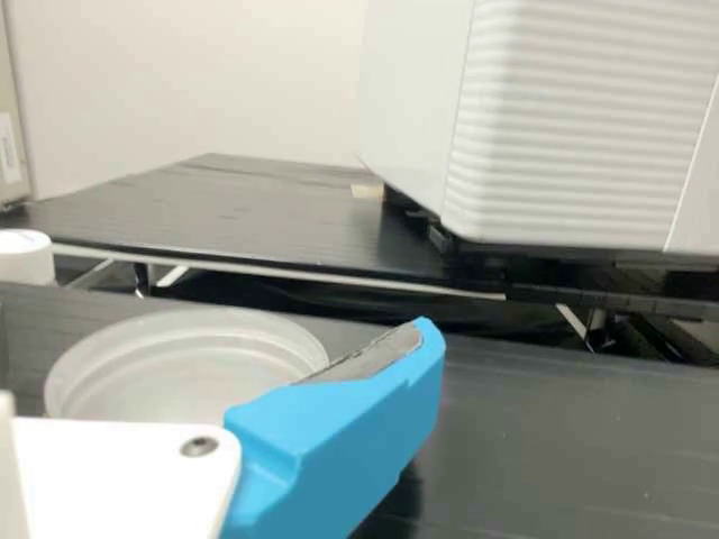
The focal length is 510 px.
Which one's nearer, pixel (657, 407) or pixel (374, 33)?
pixel (657, 407)
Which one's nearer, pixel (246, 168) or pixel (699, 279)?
pixel (699, 279)
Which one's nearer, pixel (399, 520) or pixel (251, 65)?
pixel (399, 520)
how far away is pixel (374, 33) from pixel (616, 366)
about 42.7 cm
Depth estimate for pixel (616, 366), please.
about 24.2 cm
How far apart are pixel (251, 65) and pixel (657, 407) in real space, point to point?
about 89.2 cm
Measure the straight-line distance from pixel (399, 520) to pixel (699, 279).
about 35.2 cm
